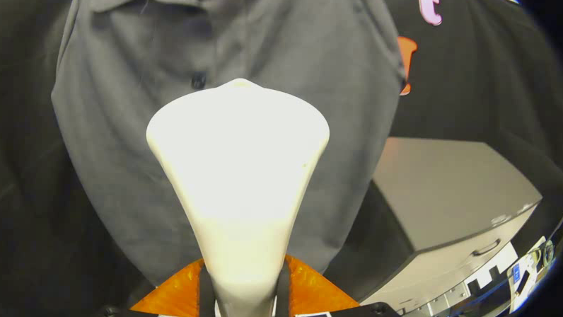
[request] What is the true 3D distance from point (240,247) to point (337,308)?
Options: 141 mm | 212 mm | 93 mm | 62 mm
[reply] 62 mm
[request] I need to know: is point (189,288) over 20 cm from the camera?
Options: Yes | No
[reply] No
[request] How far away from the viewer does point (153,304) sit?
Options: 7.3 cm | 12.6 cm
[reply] 7.3 cm
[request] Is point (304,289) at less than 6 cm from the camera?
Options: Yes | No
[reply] No
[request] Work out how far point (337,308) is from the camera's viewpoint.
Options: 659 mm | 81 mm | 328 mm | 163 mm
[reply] 81 mm
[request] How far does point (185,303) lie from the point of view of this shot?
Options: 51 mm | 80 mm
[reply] 80 mm
